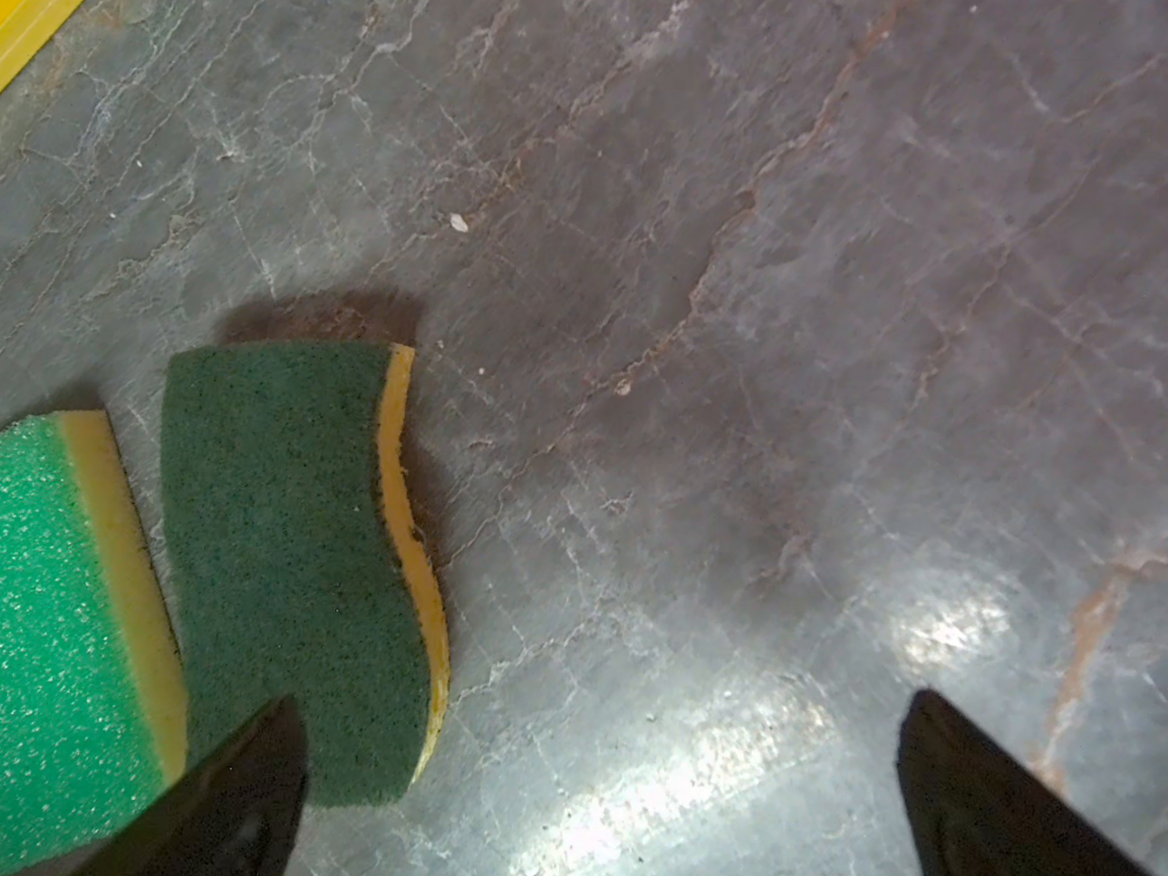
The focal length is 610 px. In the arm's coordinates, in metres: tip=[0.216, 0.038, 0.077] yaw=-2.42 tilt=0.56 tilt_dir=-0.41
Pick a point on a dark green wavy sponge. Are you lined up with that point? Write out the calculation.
Dark green wavy sponge: pixel (300, 569)
Going straight down, the gripper lands at: (653, 599)
Offset right in the image ≈ -0.085 m
Offset up in the image ≈ 0.009 m
Image right, in the arm's axes = (cos(yaw), sin(yaw)) = (cos(-2.42), sin(-2.42)) = (-0.751, -0.661)
Image up, in the arm's axes = (-sin(yaw), cos(yaw)) = (0.661, -0.751)
Move = offset right · image right + offset up · image up = -0.085 · (-0.751, -0.661) + 0.009 · (0.661, -0.751) = (0.070, 0.049) m
Goal = tip + move = (0.216, 0.038) + (0.070, 0.049) = (0.286, 0.087) m
Length of the move = √(0.070² + 0.049²) = 0.085 m
Lined up (within 0.02 m)? 0.085 ≥ 0.02, so no
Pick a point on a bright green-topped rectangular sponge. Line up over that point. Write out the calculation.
Bright green-topped rectangular sponge: pixel (34, 602)
Going straight down, the gripper lands at: (653, 599)
Offset right in the image ≈ -0.177 m
Offset up in the image ≈ -0.006 m
Image right, in the arm's axes = (cos(yaw), sin(yaw)) = (cos(-2.42), sin(-2.42)) = (-0.751, -0.661)
Image up, in the arm's axes = (-sin(yaw), cos(yaw)) = (0.661, -0.751)
Move = offset right · image right + offset up · image up = -0.177 · (-0.751, -0.661) + (-0.006) · (0.661, -0.751) = (0.129, 0.122) m
Goal = tip + move = (0.216, 0.038) + (0.129, 0.122) = (0.345, 0.160) m
Length of the move = √(0.129² + 0.122²) = 0.178 m
Lined up already (within 0.02 m)? 0.178 ≥ 0.02, so no
